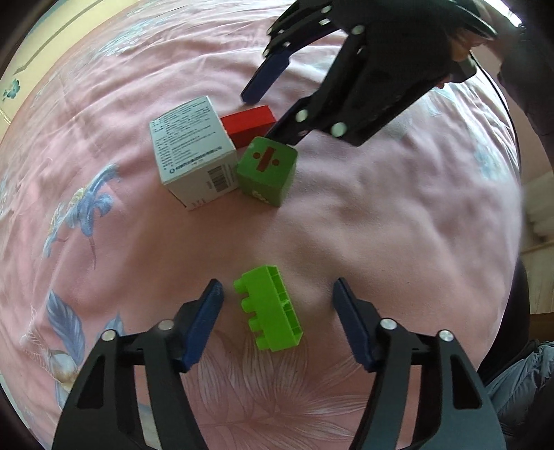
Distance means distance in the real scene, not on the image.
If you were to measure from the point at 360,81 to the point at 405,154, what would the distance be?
9.8 cm

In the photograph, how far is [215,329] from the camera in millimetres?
113

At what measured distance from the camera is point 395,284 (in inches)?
4.61

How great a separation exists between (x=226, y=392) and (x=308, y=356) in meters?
0.056

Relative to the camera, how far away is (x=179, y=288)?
0.393 feet

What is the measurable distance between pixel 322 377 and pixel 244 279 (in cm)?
7.7

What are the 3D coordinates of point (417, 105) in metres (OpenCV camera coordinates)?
(0.143, -0.130, 0.156)

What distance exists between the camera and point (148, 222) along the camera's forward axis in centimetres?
12.9

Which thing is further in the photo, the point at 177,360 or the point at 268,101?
the point at 268,101

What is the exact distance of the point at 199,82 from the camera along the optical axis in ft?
0.533

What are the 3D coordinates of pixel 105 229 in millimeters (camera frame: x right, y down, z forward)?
(-133, 0, 122)

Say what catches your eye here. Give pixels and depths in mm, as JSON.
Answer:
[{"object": "pink floral bedsheet", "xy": [364, 214], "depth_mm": 133}]

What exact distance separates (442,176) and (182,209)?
212 millimetres

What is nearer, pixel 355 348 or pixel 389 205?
pixel 355 348

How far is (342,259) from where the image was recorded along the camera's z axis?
0.123 m

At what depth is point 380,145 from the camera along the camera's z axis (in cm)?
14.9

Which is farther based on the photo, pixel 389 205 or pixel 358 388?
pixel 389 205

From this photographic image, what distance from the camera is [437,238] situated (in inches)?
5.08
